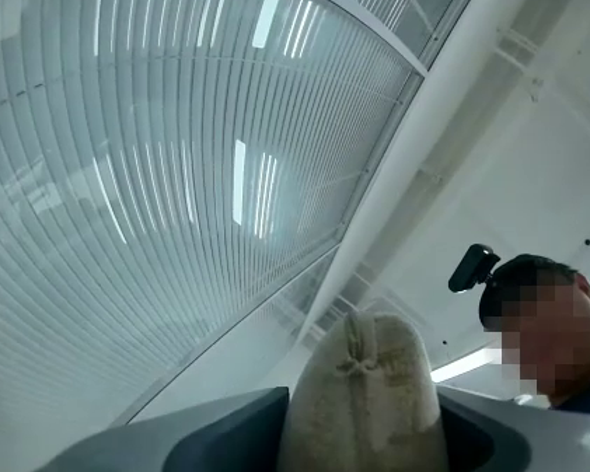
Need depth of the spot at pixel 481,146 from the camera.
I'd say 1.353 m.
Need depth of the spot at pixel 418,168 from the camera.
I'd say 1.766 m.
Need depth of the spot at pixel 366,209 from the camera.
I'd say 1.349 m.
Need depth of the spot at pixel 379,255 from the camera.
I'd say 2.430 m.
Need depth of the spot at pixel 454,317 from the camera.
I'd say 1.926 m.
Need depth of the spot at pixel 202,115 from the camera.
I'd say 0.358 m.
